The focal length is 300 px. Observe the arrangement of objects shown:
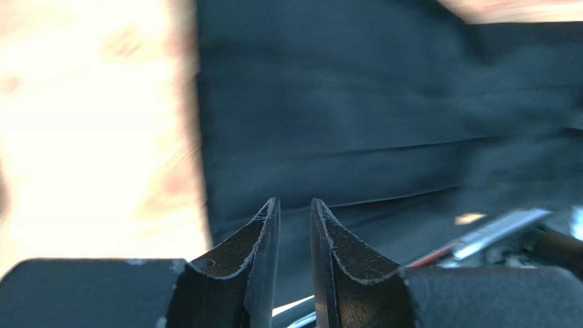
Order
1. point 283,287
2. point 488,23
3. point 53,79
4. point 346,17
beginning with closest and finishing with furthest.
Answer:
point 53,79 < point 346,17 < point 283,287 < point 488,23

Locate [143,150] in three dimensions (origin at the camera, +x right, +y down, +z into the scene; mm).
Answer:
(-115, -10, 236)

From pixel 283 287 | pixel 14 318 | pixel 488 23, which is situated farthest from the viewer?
pixel 488 23

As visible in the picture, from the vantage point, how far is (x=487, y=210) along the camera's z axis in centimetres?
40.9

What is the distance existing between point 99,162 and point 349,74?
0.225m

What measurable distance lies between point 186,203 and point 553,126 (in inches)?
19.94

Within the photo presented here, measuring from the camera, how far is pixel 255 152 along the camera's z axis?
0.885 ft

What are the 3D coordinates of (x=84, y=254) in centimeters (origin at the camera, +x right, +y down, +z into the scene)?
(-16.1, 7.0, 23.4)

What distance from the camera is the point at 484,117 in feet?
1.220

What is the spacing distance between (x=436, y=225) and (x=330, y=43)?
0.259m

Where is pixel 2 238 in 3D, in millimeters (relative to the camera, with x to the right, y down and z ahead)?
(-203, 52, 213)

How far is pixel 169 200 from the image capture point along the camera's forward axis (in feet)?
0.822

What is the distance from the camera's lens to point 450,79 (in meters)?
0.342

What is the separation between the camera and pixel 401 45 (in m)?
0.306

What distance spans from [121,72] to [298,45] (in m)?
0.142

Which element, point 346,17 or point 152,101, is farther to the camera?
point 346,17

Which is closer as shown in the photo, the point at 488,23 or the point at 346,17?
the point at 346,17

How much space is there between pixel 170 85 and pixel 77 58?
0.199 ft

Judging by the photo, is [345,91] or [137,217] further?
[345,91]

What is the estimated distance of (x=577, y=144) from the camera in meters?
0.456

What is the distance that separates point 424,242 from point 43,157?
389 mm

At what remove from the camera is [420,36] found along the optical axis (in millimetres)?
313

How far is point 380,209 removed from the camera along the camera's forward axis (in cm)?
33.9
